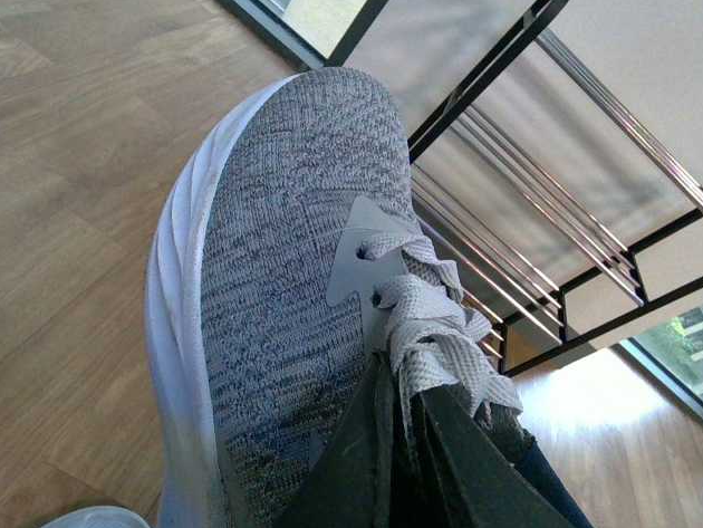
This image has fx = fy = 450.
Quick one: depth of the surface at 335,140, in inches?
~5.9 inches.
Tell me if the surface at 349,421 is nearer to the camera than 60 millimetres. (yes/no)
No.
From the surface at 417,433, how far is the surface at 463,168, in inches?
~34.0 inches.
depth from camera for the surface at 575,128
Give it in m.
~0.785 metres.
